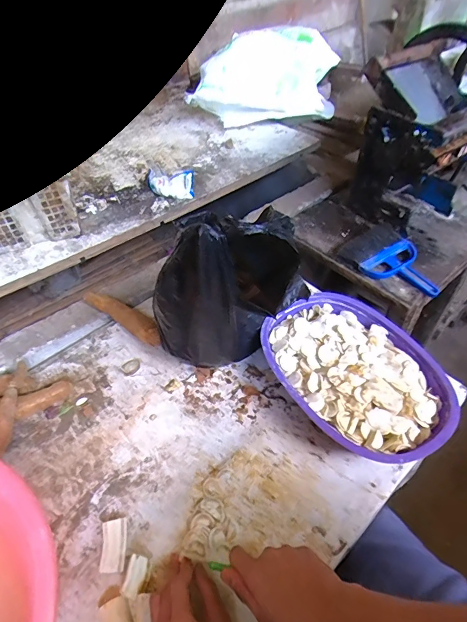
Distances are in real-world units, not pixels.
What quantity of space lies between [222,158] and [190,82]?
0.691 metres

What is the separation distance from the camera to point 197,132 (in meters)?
1.275

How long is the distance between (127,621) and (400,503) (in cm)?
87.4

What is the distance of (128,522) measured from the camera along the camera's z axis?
499mm

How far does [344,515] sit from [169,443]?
26.1 cm

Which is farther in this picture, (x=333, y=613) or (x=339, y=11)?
(x=339, y=11)

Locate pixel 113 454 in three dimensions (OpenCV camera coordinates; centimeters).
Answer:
(-17.8, 21.3, 56.7)

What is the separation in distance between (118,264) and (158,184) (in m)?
0.811

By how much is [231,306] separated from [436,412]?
12.71 inches

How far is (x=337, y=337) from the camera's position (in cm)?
61.1

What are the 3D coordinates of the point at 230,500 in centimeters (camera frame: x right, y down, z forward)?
(-0.4, 25.4, 51.0)

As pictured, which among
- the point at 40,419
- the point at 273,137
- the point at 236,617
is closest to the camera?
the point at 236,617

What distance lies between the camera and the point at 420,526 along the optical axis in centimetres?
101.2

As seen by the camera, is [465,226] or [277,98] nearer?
[465,226]

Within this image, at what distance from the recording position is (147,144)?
1231 mm

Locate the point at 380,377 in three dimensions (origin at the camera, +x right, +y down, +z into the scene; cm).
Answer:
(21.3, 9.6, 54.9)

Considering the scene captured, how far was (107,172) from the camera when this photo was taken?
110.8 centimetres

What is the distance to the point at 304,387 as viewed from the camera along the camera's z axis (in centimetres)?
56.7

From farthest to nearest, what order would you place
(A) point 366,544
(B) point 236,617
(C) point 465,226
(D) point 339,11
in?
(D) point 339,11
(C) point 465,226
(A) point 366,544
(B) point 236,617

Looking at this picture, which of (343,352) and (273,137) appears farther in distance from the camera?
(273,137)

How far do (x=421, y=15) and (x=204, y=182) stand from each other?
3.594 feet

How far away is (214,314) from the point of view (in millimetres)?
509

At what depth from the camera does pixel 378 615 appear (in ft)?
1.080
